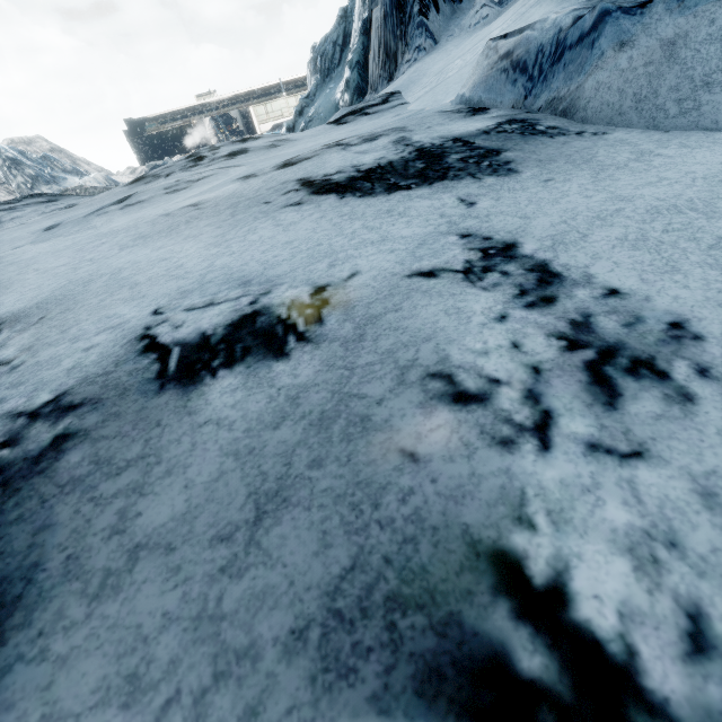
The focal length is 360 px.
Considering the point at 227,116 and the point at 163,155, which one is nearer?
the point at 163,155

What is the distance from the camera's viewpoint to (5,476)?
0.73 metres

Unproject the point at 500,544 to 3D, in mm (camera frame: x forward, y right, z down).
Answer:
(504, 195, 256)

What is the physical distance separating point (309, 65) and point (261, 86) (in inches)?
1374

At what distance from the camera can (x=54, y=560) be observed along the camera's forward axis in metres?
0.61

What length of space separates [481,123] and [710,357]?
2.77m

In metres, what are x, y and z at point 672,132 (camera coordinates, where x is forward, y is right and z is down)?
(2.16, 1.86, -1.36)

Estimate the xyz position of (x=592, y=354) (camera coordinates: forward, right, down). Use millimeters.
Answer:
(750, 481, -13)

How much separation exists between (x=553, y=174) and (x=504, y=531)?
6.15ft

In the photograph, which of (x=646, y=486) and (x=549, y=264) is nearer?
(x=646, y=486)

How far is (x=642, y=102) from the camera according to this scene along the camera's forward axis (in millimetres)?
2383

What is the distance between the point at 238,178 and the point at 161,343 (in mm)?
2657

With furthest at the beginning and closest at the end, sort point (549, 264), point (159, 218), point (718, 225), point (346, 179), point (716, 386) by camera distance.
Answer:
point (159, 218) > point (346, 179) > point (718, 225) > point (549, 264) > point (716, 386)

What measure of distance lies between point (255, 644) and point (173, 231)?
2.25 m

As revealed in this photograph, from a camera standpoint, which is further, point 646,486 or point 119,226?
point 119,226

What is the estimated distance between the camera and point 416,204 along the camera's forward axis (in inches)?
64.8

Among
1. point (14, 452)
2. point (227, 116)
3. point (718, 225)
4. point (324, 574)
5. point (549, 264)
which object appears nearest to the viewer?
point (324, 574)

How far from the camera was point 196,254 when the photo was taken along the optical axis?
1627 millimetres

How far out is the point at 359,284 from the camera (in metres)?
1.08

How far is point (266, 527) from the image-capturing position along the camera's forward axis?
0.59 m

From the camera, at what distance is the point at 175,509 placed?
25.8 inches

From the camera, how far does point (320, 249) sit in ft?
4.47

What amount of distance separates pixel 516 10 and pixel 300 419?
30.1 feet
